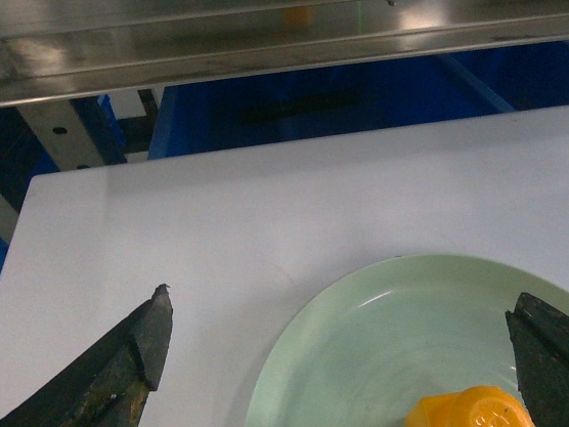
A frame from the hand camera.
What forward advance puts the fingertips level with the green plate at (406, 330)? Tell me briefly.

The green plate at (406, 330): 7.1 centimeters.

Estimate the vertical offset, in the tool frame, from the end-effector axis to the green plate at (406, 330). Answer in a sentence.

It's 7.7 centimeters down in the gripper's frame.

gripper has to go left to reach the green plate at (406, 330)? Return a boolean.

False

